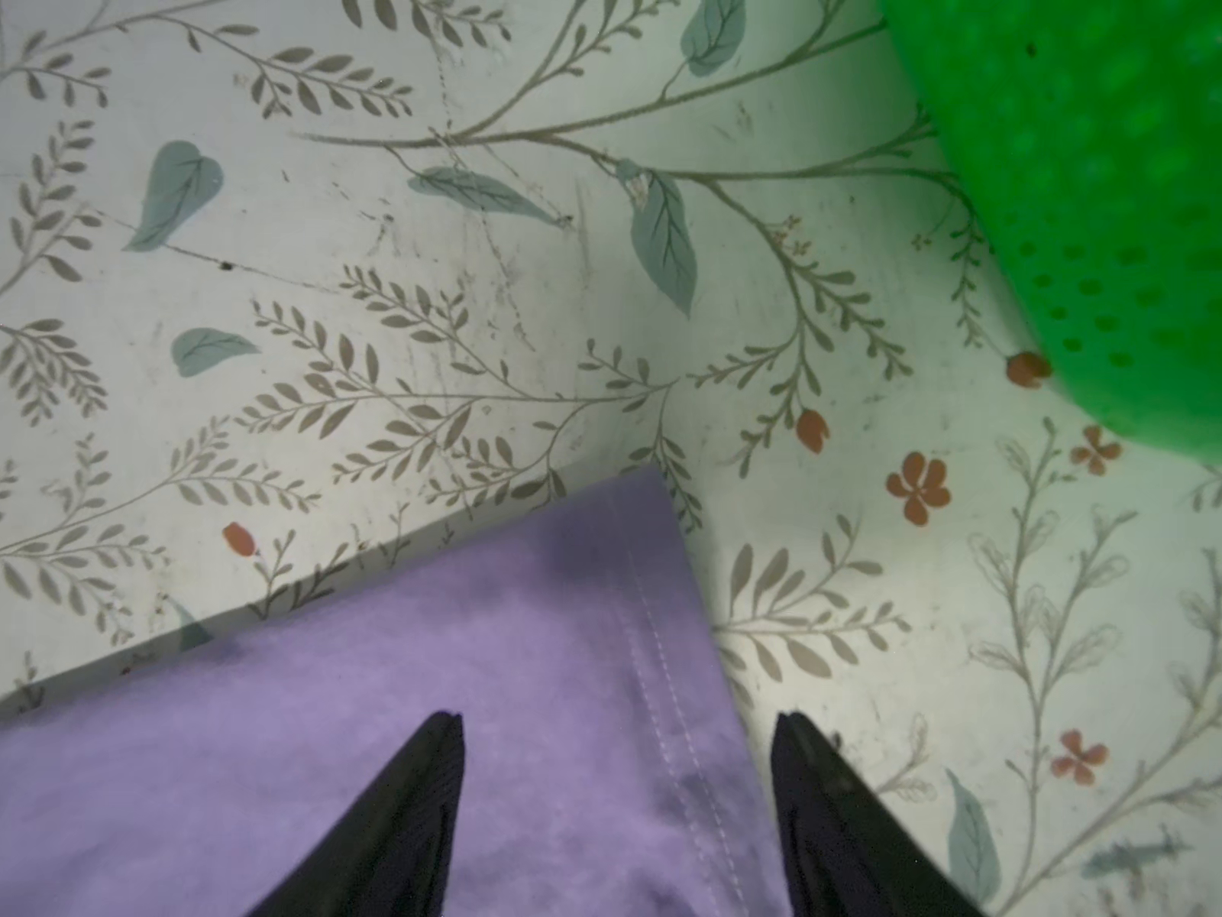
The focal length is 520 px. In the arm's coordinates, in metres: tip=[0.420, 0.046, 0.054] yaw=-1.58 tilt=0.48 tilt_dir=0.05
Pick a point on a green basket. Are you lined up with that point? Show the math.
Green basket: pixel (1184, 199)
Spot straight below the gripper: (619, 651)
Offset right in the picture ≈ 0.085 m
Offset up in the picture ≈ 0.084 m
Picture right, in the arm's axes = (cos(yaw), sin(yaw)) = (cos(-1.58), sin(-1.58)) = (-0.009, -1.000)
Picture up, in the arm's axes = (-sin(yaw), cos(yaw)) = (1.000, -0.009)
Move = offset right × picture right + offset up × picture up = 0.085 × (-0.009, -1.000) + 0.084 × (1.000, -0.009) = (0.083, -0.086) m
Goal = tip + move = (0.420, 0.046) + (0.083, -0.086) = (0.503, -0.040) m
Distance to move = √(0.083² + (-0.086)²) = 0.120 m
Lined up (within 0.02 m)? 0.120 ≥ 0.02, so no
